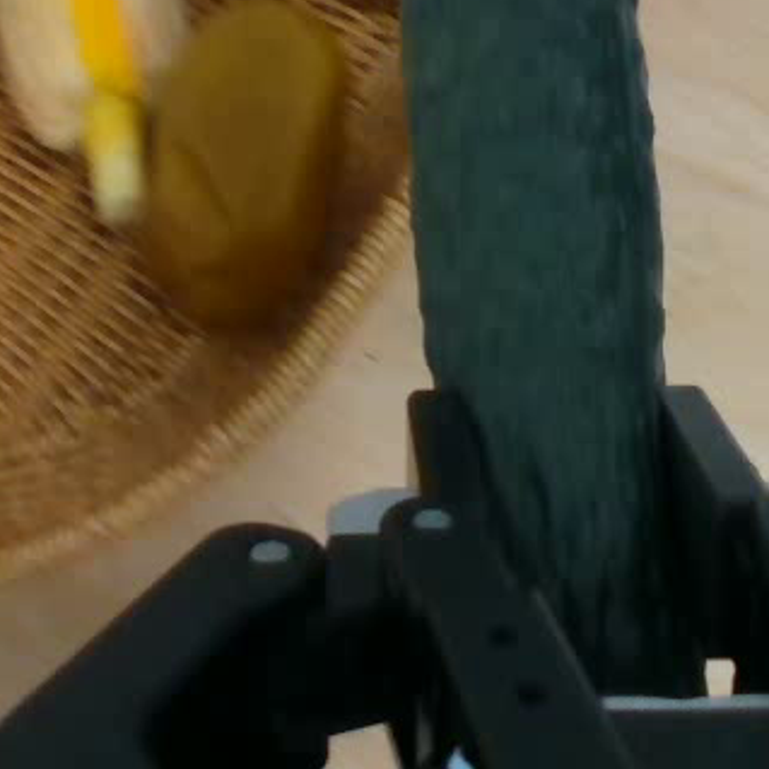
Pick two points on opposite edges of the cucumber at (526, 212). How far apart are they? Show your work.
True size ~ 3.2 cm
Edge pixels: (416, 223), (659, 200)
Apparent size = sqrt((659 - 416)**2 + (223 - 200)**2) = 244 px
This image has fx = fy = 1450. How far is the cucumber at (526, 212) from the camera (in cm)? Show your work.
Depth = focal length * true size / apparent size = 1450 * 3.2 / 244 = 19.0 cm
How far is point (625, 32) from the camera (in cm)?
18.9
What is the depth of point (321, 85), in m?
0.40
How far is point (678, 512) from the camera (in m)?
0.18
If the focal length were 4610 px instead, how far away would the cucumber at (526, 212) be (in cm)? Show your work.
Depth = focal length * true size / apparent size = 4610 * 3.2 / 244 = 60.5 cm
